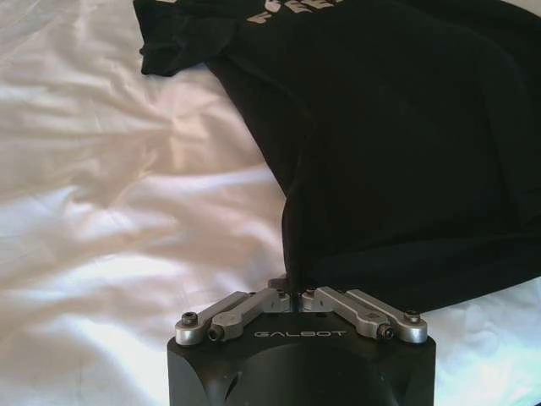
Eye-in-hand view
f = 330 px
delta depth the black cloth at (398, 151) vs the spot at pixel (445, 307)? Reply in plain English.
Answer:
6.2 centimeters, approximately.
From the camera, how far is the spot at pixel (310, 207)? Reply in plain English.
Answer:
Somewhere near 26.9 centimeters.
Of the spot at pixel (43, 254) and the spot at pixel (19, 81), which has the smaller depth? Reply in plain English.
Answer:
The spot at pixel (43, 254) is closer to the camera.
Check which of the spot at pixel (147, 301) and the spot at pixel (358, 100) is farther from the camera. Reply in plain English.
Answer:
The spot at pixel (358, 100) is further.
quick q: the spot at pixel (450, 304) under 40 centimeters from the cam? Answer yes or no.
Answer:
Yes.
